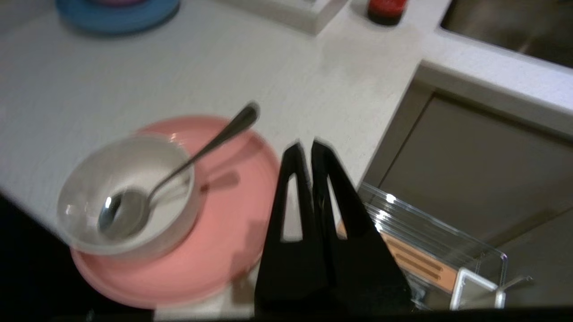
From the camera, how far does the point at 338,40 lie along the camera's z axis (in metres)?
0.46

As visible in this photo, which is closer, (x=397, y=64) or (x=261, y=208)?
(x=261, y=208)

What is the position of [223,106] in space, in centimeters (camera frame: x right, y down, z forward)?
(-8.1, -7.5, 37.8)

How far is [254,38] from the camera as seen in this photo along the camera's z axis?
0.45 m

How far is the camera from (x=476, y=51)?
458 mm

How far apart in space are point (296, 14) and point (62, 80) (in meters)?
0.35

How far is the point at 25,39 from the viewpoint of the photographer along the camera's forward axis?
444mm

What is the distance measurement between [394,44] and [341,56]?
93mm

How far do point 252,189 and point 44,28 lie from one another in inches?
17.86

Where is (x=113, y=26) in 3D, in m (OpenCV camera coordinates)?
(-0.267, -0.214, 0.449)

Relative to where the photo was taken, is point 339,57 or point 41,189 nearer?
point 41,189

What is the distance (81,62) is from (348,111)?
388 mm

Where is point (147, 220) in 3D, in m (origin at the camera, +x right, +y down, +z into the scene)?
(-0.137, 0.056, 0.286)

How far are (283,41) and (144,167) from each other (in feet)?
0.93

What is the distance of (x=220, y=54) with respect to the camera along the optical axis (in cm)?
43.3

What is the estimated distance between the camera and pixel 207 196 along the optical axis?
0.30 m

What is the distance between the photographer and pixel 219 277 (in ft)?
0.83

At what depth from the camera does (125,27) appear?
1.482 ft

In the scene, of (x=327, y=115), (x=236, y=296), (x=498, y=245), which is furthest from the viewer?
(x=498, y=245)

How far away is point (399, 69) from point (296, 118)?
18.0cm

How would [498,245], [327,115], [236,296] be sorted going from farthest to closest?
[498,245]
[327,115]
[236,296]

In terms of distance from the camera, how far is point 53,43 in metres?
0.44
